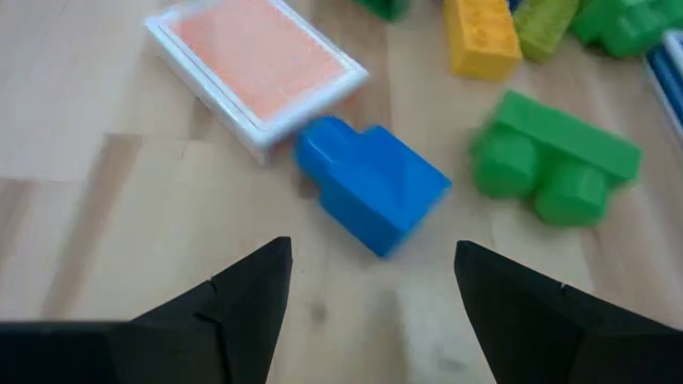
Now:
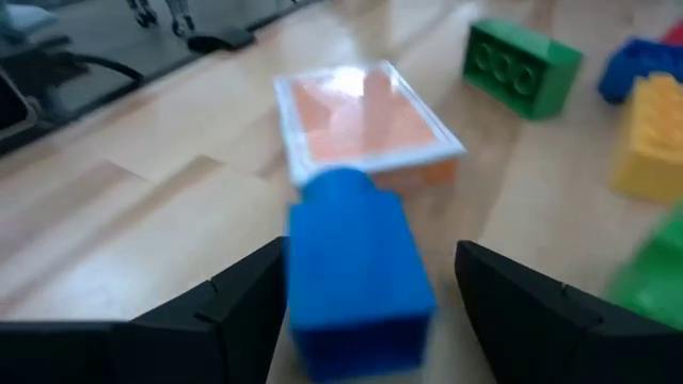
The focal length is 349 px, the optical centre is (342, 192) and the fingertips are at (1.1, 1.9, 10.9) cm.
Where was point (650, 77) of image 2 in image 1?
out of view
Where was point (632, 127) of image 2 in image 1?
[462, 29]
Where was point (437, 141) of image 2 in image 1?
[345, 70]
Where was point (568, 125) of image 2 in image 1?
[415, 19]
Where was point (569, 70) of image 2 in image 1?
out of view
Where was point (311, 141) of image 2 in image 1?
[245, 99]
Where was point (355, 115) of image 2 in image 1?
[265, 58]
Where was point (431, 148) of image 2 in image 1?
[344, 79]
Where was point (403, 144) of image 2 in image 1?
[322, 80]
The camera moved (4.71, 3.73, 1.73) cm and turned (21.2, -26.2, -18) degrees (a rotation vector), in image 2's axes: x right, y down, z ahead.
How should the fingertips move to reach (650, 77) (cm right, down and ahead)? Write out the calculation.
In image 1: out of view, so can't triangulate
Depth ≈ 15.4 cm
Right of the camera ≈ 13.8 cm
Down from the camera ≈ -5.1 cm
From the fingertips = (right, down, depth) − fingertips = (13.8, -5.1, 15.4) − (1.1, 1.9, 10.9) = (12.7, -7.0, 4.5) cm
Would closing now pinch that exact spot? no
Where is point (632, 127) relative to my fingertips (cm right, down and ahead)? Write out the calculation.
In image 1: (462, 29)
Lens distortion: small
Without the rotation = (462, 29) rotated by (-21.2, 26.2, 18) degrees = (708, 223)
Parallax in y = 223 − 127 = 96 px
Pixels from centre = 223 − 192 = 31 px
Depth = (focal length × move down − pixels from centre × move ahead) / parallax = (349 × 3.73 − 31 × 1.73) / 96 = (1301.77 − 53.63) / 96 = 1248.14 / 96 = 13.0 cm
Right of the camera = (x − centre x) × depth / focal length = (632 − 342) × 13.0 / 349 = 10.8 cm
Down from the camera = (y − centre y) × depth / focal length = (127 − 192) × 13.0 / 349 = -2.4 cm
From the fingertips = (right, down, depth) − fingertips = (10.8, -2.4, 13.0) − (1.1, 1.9, 10.9) = (9.7, -4.3, 2.1) cm
Would closing now pinch that exact spot? no
